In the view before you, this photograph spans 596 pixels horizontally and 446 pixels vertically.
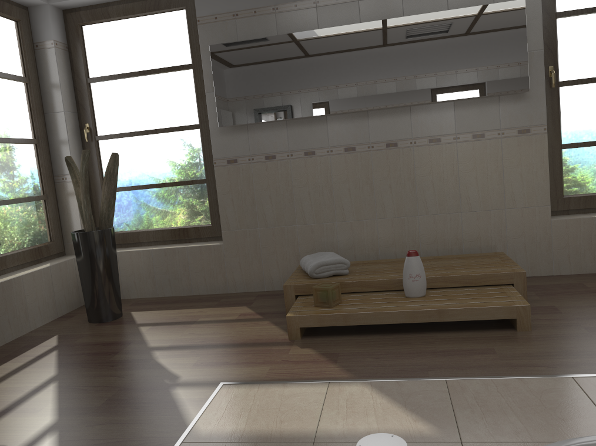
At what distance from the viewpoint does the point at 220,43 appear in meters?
3.91

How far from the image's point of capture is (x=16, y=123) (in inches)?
154

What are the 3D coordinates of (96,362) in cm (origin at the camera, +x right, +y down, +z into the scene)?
(-110, 77, 285)

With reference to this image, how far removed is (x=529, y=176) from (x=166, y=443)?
2958 mm

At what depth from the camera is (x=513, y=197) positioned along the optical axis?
12.1ft

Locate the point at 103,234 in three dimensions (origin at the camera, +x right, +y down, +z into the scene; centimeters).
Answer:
(-135, 8, 360)

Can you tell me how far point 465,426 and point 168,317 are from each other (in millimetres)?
2324

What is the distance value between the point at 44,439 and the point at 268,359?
41.5 inches

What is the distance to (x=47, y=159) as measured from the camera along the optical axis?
419 centimetres

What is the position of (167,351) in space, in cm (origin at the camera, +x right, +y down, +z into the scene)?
(-73, 72, 293)

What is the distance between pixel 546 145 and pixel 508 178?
334 millimetres

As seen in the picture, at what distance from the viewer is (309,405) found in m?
2.11

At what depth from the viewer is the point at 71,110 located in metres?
4.29

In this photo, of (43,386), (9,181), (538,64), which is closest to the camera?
(43,386)

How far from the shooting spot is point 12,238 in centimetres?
378

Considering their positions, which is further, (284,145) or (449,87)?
(284,145)

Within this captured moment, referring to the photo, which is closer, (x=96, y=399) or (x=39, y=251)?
(x=96, y=399)

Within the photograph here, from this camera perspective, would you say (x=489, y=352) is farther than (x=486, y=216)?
No

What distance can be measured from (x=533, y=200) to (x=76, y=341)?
3.21 meters

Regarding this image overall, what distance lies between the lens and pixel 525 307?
267 centimetres

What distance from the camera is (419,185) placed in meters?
3.80

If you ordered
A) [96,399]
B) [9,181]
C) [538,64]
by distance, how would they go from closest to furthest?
[96,399], [538,64], [9,181]

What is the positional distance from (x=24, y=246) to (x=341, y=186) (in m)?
2.41
